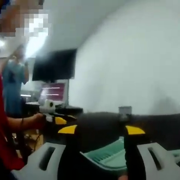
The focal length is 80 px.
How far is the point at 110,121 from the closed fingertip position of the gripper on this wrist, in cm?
39.9

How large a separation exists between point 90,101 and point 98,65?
0.63m

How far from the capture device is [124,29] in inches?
27.98

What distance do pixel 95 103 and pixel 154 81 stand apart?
0.91 metres

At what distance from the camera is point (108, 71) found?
982 millimetres

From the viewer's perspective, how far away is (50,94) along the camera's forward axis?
2.851 feet

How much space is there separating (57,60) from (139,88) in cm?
96.9

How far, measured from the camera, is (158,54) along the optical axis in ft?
1.35

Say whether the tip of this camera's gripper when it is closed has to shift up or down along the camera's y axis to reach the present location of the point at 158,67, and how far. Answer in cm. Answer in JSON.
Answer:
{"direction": "up", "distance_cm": 23.1}

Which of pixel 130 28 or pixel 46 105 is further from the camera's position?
pixel 130 28

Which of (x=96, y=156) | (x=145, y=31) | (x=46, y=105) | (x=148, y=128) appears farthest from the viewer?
(x=145, y=31)

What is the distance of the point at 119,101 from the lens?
2.629 feet

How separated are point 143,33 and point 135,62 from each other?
350mm

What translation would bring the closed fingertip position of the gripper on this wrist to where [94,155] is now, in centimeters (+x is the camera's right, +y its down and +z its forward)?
(-2.4, 10.1, 1.7)

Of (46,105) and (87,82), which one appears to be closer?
(46,105)

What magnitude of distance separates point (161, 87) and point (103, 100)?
74.8 centimetres

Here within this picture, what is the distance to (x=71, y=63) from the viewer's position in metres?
0.86

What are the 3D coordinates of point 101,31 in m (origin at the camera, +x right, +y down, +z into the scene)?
(0.165, -1.082, 1.174)

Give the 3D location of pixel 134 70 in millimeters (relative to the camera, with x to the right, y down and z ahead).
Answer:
(415, -188, 643)

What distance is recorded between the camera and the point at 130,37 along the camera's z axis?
657 mm

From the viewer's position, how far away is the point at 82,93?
1.67 m

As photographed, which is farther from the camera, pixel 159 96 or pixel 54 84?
pixel 54 84

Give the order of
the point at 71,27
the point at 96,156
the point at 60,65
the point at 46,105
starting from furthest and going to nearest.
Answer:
the point at 71,27 → the point at 60,65 → the point at 46,105 → the point at 96,156

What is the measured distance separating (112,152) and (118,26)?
1.27 meters

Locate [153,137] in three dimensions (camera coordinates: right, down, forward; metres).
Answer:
(0.199, 0.160, 0.162)

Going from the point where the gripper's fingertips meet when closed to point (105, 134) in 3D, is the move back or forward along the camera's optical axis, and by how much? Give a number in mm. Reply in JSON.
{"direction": "forward", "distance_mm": 157}

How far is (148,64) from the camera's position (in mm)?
509
